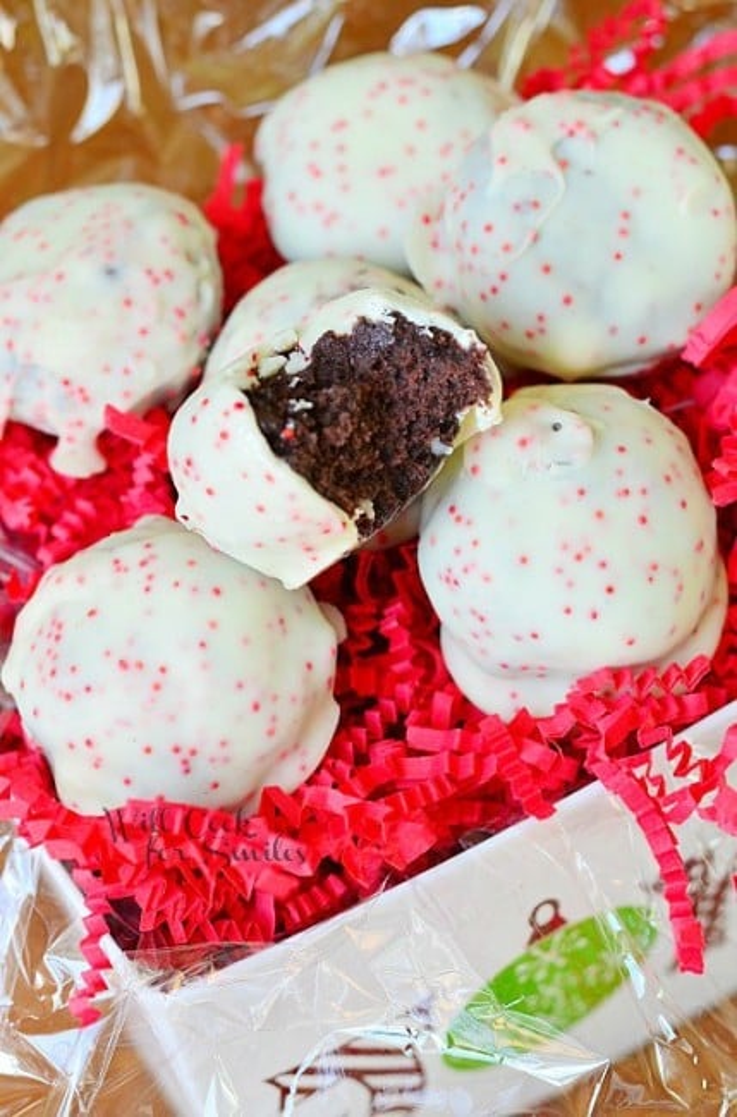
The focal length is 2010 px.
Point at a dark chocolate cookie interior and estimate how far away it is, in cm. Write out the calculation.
Pixel: (371, 413)
Endpoints: (286, 459), (483, 351)
Size in the image = √((483 - 286)² + (459 - 351)²) = 225 px
Physical size ≈ 2.6 cm
Depth = focal length × physical size / size in the image = 2010 × 2.6 / 225 = 23.2 cm
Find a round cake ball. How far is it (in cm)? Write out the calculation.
Pixel: (571, 549)
Endpoints: (478, 703), (653, 408)
Size in the image = √((653 - 478)² + (703 - 408)²) = 343 px
Physical size ≈ 4.2 cm
Depth = focal length × physical size / size in the image = 2010 × 4.2 / 343 = 24.6 cm
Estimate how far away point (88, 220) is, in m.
0.288
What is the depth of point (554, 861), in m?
0.243
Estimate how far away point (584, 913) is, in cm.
24.4
